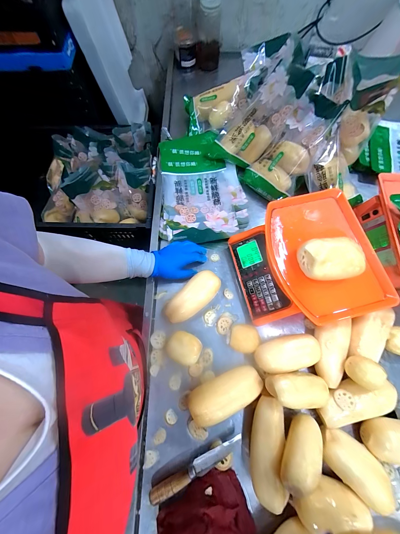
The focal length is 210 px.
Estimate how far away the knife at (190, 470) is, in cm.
41.7
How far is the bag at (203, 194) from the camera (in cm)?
62.0
